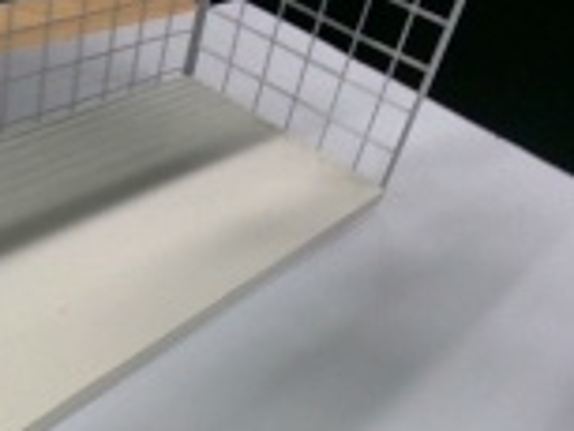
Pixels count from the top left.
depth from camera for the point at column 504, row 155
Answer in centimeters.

About 61.2 cm from the camera.

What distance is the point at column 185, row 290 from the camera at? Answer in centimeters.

Close to 36.3 cm.

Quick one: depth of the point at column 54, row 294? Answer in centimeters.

Somewhere near 33.4 cm.

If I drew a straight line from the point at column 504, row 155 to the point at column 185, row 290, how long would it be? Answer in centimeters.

Just about 32.8 cm.

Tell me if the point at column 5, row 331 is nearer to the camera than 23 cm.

Nope.

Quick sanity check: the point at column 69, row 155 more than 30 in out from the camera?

Nope.

